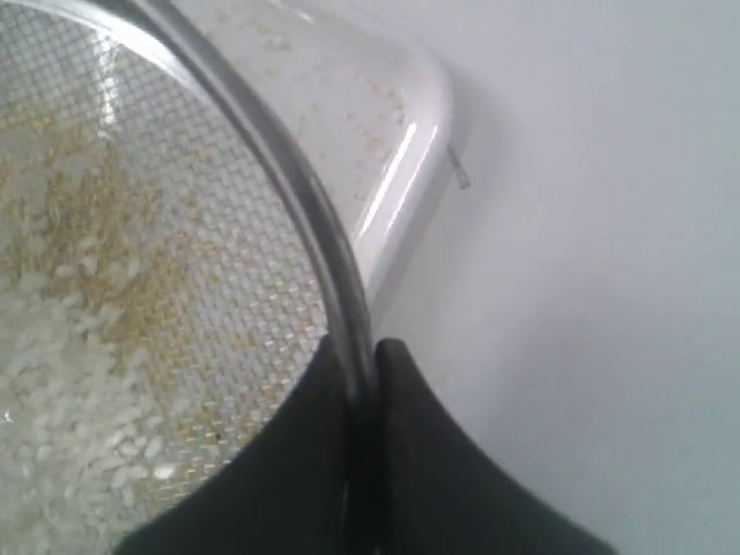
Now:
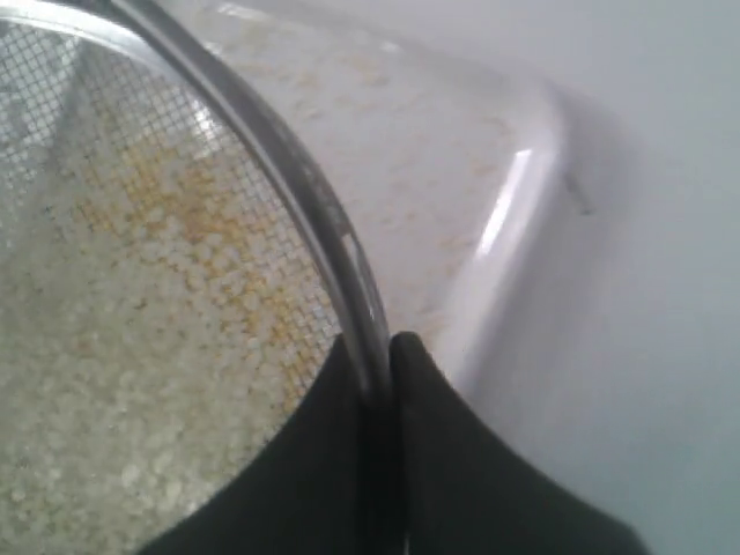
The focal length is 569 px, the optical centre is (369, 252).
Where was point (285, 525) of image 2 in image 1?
on the gripper
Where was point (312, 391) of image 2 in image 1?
on the gripper
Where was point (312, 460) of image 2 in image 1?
on the gripper
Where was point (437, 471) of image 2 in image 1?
on the gripper
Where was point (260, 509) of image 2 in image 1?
on the gripper
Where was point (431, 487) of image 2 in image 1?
on the gripper
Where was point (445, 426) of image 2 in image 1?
on the gripper
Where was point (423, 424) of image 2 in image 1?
on the gripper
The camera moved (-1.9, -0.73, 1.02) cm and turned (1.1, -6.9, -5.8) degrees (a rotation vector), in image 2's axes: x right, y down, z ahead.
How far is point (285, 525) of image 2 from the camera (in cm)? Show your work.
Match in image 1: it moves with the camera, so can't triangulate
Depth by eye ≈ 6.4 cm
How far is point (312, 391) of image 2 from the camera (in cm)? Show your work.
Match in image 1: it moves with the camera, so can't triangulate
Depth by eye ≈ 10.1 cm
